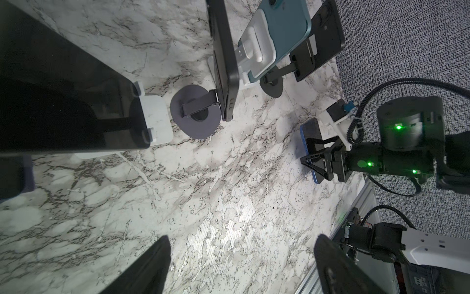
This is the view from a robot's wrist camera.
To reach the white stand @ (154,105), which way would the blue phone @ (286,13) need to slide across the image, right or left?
left
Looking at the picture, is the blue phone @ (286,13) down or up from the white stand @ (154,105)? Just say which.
up
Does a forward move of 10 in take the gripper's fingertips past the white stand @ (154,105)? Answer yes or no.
yes
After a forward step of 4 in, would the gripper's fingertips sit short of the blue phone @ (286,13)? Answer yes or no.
yes
